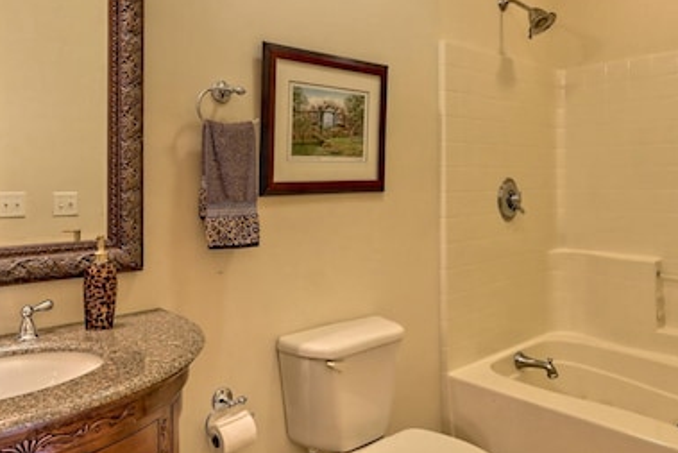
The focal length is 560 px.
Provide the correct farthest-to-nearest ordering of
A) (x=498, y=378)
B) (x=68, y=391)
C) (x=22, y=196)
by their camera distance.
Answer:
1. (x=498, y=378)
2. (x=22, y=196)
3. (x=68, y=391)

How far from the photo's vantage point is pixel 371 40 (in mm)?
2059

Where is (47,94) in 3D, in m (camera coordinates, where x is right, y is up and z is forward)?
(-0.71, 0.33, 1.35)

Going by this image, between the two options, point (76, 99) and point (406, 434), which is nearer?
point (76, 99)

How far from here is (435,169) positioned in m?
2.35

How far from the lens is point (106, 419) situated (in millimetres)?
1005

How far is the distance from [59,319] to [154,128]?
1.76ft

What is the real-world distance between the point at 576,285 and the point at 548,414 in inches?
39.7

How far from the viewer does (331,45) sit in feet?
6.33

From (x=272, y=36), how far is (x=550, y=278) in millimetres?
2013

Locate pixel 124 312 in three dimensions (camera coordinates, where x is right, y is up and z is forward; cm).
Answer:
(-56, -22, 150)

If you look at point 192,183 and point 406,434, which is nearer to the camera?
point 192,183

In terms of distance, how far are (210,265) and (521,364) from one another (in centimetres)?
165

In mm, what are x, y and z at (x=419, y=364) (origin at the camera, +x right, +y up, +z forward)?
(325, -548, 2349)

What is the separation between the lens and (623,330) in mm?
2775

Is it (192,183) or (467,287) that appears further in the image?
(467,287)

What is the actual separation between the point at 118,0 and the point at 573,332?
2620mm

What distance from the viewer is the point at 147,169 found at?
4.97ft

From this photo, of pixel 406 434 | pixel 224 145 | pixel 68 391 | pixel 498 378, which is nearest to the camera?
pixel 68 391

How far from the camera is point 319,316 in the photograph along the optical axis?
1.97m

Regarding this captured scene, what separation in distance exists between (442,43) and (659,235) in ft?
4.54

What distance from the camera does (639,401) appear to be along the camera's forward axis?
2.57 m

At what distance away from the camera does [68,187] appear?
1.39 m
